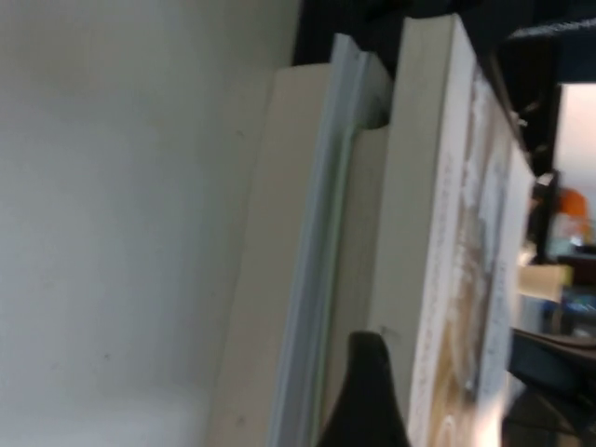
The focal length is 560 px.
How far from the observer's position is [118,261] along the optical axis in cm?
19.2

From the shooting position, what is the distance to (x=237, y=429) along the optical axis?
0.764ft

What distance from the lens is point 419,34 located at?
0.20m

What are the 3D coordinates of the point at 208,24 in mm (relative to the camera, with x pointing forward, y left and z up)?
(227, 35, 83)

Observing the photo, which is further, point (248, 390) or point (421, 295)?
point (248, 390)

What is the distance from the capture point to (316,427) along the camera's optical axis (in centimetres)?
22.6

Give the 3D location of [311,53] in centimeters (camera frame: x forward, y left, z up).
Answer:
(27.9, -0.8, 8.8)

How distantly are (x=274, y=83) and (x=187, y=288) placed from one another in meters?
0.11

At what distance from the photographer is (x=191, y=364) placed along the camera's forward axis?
227 mm

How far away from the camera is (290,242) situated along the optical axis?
0.24 m

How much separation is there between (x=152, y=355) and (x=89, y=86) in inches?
3.81

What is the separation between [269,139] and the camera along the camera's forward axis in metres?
0.26

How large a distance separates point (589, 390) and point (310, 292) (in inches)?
8.84

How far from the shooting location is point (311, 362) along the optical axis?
0.23m

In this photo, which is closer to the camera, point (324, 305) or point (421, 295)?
point (421, 295)

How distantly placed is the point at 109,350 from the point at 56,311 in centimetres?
2.6

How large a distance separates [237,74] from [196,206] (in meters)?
0.06

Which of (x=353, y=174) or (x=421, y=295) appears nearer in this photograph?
(x=421, y=295)

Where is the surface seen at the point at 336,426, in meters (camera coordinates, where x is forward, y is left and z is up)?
(0.077, -0.006, -0.027)

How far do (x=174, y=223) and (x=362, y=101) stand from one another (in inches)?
3.64

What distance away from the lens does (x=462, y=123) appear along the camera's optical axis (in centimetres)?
20.9
